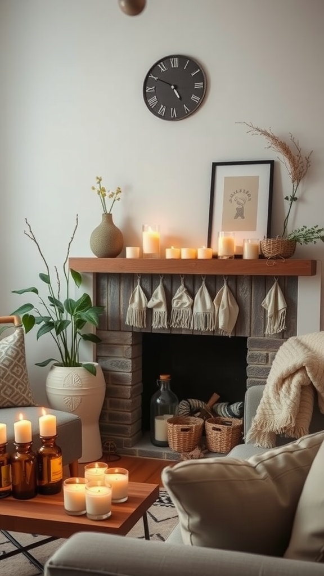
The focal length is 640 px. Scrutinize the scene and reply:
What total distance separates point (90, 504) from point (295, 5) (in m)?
2.81

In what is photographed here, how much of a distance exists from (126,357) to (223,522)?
266cm

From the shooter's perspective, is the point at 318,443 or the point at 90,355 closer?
the point at 318,443

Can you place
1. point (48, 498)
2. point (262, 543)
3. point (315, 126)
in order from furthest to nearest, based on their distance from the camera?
point (315, 126) → point (48, 498) → point (262, 543)

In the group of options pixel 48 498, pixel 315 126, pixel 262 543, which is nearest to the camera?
pixel 262 543

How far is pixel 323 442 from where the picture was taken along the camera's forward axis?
1.27 m

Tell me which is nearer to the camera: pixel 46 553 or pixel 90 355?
pixel 46 553

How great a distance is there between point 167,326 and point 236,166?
98 cm

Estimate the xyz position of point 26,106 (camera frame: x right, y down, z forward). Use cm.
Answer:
(-83, -112, 394)

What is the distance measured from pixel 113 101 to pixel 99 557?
313 cm

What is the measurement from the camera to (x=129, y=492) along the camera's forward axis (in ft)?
6.89

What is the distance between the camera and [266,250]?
333cm

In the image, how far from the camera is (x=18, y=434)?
207 centimetres

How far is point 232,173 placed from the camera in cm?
355

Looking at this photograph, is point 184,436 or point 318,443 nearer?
point 318,443

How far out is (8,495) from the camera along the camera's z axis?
6.86 feet

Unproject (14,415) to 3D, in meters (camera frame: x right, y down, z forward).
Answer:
(-0.66, 0.57, 2.85)

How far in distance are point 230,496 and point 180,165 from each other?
2.75 metres

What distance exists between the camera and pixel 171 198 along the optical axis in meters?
3.68

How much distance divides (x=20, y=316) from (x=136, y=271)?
2.99 feet

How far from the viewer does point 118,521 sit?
1.86 meters

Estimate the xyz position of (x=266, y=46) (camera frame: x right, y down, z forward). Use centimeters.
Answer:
(57, -132, 349)

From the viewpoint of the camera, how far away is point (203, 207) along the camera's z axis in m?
3.62
